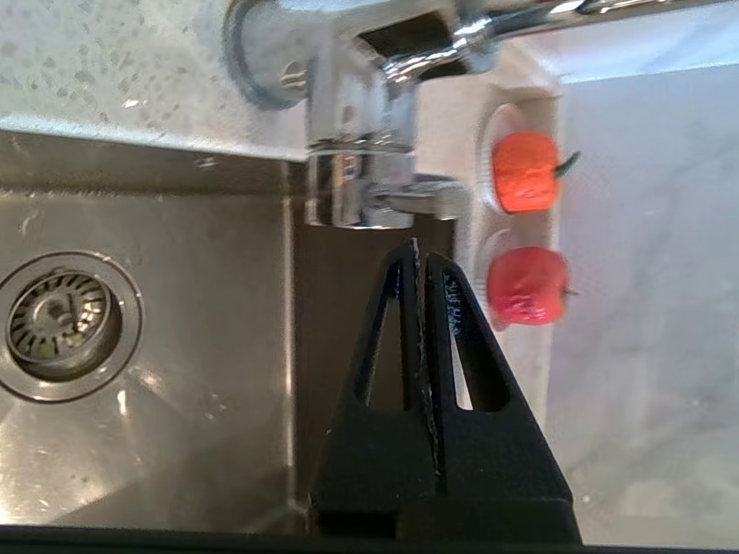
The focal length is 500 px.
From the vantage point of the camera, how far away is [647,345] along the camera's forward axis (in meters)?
0.513

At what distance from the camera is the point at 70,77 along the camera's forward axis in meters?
0.185

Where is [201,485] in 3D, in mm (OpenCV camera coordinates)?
(-170, 212, 500)

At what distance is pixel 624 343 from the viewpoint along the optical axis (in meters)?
0.525

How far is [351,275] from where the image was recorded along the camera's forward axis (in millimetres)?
556

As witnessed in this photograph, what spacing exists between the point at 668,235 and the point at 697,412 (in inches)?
7.02

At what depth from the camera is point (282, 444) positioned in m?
0.600

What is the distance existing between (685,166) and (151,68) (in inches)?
19.00

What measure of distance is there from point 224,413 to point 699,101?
1.841 feet

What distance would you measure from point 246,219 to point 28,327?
23.0cm

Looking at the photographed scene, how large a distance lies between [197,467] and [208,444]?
0.024 m

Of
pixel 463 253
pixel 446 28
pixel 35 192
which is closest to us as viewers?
pixel 446 28

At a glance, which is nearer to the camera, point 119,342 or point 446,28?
point 446,28

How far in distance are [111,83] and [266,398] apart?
434mm

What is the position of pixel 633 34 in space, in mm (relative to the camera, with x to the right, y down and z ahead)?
(207, -191, 393)

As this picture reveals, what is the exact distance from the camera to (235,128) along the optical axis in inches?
9.79

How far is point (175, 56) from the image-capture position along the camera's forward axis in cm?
22.0

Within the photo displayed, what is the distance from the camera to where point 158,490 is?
0.460 m

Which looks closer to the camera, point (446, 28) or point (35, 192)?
point (446, 28)

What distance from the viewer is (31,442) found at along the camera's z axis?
36.8cm

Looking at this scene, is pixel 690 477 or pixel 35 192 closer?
pixel 35 192

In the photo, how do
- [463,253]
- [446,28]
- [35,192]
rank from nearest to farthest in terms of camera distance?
[446,28]
[35,192]
[463,253]

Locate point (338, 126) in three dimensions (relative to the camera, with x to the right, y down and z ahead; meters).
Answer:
(-0.014, -0.066, 0.220)
